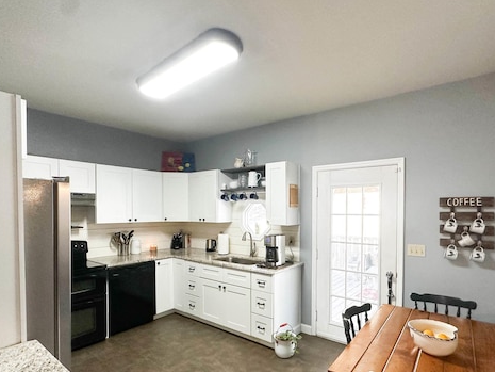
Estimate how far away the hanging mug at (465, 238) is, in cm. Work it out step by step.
Opposite edges: (466, 226), (466, 247)
Physical span ≈ 19.2 cm
Span in the image = 247 - 226 = 21 px
Focal length ≈ 270 px
Distance = focal length * physical span / span in the image = 270 * 19.2 / 21 = 246.9 cm
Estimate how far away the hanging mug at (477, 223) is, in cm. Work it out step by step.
Opposite edges: (478, 212), (478, 234)
Physical span ≈ 19.2 cm
Span in the image = 234 - 212 = 22 px
Distance = focal length * physical span / span in the image = 270 * 19.2 / 22 = 235.6 cm
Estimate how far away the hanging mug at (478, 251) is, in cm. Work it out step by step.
Opposite edges: (479, 241), (479, 262)
Physical span ≈ 19.2 cm
Span in the image = 262 - 241 = 21 px
Distance = focal length * physical span / span in the image = 270 * 19.2 / 21 = 246.9 cm
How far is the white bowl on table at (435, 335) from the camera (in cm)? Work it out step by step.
Opposite edges: (409, 333), (458, 333)
Physical span ≈ 28.0 cm
Span in the image = 458 - 409 = 49 px
Distance = focal length * physical span / span in the image = 270 * 28.0 / 49 = 154.3 cm
